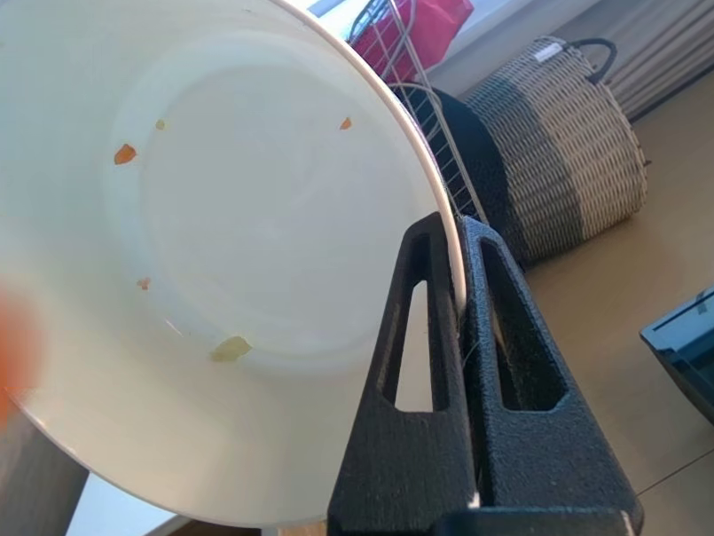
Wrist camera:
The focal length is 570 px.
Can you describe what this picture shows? A black gripper holds the rim of a pale bowl with a few small orange and yellowish scraps in it, above a floor with a woven basket.
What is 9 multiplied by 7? 63
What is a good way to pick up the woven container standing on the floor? Lift it by its handles so the weave isn't strained.
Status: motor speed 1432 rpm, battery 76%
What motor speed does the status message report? 1432 rpm
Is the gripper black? Yes, it is black.
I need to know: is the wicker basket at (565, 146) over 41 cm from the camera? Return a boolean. True
